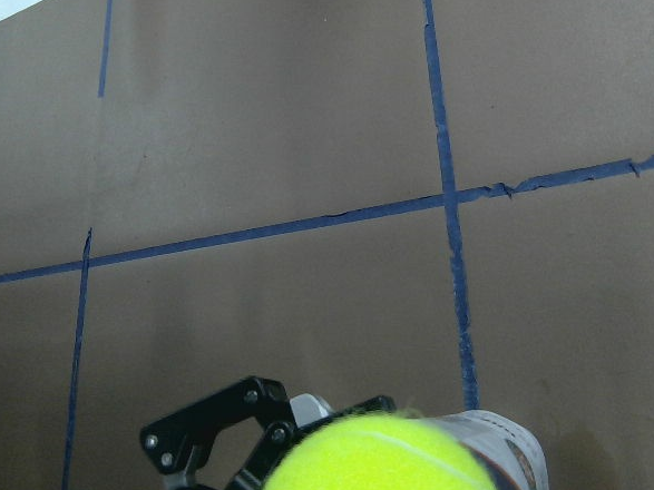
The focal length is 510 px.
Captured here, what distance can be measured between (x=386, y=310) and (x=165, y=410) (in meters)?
0.232

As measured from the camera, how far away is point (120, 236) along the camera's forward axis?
0.552m

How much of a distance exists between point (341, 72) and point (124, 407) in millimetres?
379

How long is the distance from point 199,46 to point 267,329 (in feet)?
1.065

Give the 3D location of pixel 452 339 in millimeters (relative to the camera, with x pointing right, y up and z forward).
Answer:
(93, -69, 380)

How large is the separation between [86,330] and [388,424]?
20.10 inches

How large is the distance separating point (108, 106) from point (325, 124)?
0.296 m

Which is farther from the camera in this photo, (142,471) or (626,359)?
(142,471)

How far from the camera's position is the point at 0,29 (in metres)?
0.753

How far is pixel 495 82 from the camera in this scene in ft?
1.342

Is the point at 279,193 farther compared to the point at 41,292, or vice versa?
the point at 41,292

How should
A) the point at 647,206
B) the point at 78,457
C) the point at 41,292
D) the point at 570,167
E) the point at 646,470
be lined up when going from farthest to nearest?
the point at 41,292
the point at 78,457
the point at 570,167
the point at 647,206
the point at 646,470

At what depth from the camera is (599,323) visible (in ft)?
1.118

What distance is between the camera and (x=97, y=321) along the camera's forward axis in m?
0.540

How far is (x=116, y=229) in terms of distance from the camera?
0.557 meters

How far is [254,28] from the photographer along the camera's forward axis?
0.534 metres

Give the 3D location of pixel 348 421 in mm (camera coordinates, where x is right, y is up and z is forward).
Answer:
(5, -40, 118)

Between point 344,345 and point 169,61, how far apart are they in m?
0.382

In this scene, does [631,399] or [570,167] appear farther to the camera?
[570,167]

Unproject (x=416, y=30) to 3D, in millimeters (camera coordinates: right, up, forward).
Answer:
(78, 188, 450)

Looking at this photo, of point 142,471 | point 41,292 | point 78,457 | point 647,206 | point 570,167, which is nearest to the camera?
point 647,206

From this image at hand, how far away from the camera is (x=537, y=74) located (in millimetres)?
395

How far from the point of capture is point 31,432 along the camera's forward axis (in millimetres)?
545
